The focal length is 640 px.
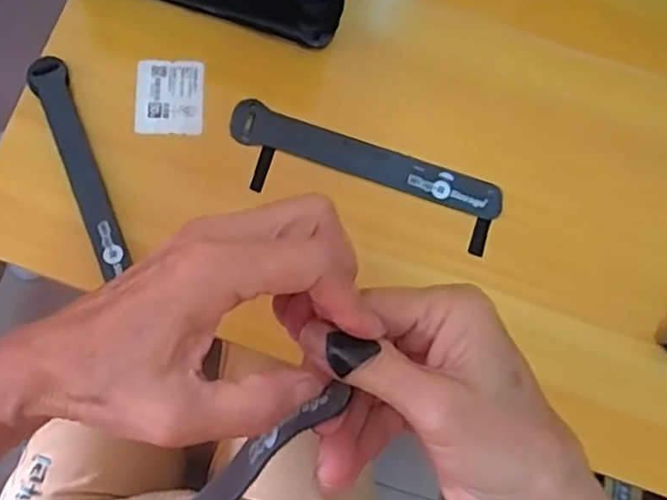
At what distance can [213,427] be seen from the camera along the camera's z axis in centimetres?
20.2

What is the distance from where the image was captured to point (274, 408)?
0.695 feet

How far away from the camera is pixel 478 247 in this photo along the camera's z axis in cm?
47.5

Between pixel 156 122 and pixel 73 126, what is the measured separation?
5.9cm

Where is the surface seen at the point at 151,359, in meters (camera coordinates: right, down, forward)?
(-0.061, 0.036, 0.203)

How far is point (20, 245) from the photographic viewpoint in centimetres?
43.4

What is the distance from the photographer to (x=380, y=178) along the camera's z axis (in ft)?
1.549

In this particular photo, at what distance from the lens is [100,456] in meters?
0.469

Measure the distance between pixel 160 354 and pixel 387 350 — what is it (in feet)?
0.265

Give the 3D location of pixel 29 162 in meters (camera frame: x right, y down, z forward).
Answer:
(-0.220, -0.063, 0.429)

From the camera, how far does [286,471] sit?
0.484 meters

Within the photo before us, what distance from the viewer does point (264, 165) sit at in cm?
46.1

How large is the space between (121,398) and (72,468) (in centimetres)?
31.3

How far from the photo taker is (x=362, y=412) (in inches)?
10.31

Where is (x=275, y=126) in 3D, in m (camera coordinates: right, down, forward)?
(-0.046, -0.091, 0.465)
